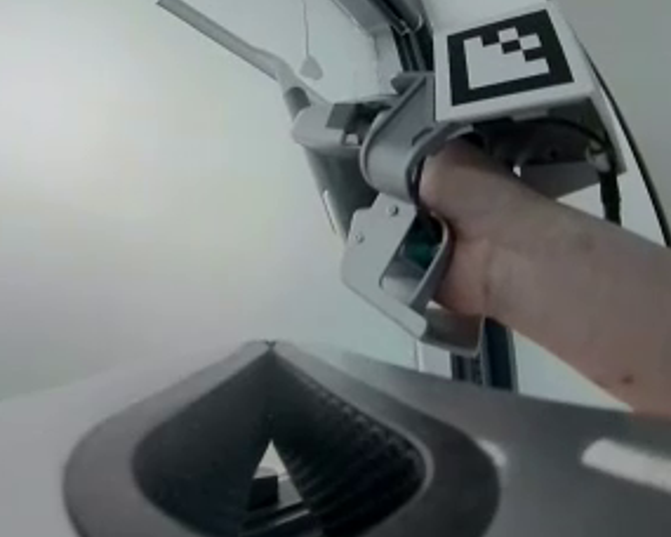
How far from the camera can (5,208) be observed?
14.8cm

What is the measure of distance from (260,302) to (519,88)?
245 millimetres

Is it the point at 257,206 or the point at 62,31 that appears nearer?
the point at 62,31

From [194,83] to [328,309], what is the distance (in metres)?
0.260

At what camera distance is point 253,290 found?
296 millimetres

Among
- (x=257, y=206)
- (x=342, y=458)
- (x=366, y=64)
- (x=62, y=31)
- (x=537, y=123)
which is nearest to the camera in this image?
(x=342, y=458)

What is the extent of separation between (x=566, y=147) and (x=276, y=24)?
40.8 cm

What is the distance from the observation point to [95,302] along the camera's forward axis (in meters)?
0.190

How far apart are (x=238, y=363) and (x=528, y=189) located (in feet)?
0.443

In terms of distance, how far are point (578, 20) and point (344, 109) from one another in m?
0.633

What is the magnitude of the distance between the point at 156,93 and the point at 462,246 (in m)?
0.252

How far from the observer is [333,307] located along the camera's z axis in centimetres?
38.3

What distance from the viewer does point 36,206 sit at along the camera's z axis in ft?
0.535

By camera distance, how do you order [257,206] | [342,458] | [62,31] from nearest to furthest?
[342,458] → [62,31] → [257,206]

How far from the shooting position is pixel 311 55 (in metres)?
0.451

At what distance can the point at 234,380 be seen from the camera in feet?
0.302

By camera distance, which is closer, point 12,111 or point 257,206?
point 12,111

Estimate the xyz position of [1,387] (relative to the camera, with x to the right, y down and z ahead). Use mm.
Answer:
(-167, 74, 140)

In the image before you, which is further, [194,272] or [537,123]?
[194,272]

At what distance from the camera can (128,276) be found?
0.209m

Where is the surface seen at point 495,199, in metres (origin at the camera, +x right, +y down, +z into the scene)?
(0.068, -0.027, 0.146)

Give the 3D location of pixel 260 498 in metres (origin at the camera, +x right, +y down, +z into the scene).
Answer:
(-0.043, 0.152, 0.221)

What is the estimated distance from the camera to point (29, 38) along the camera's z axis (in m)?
0.153
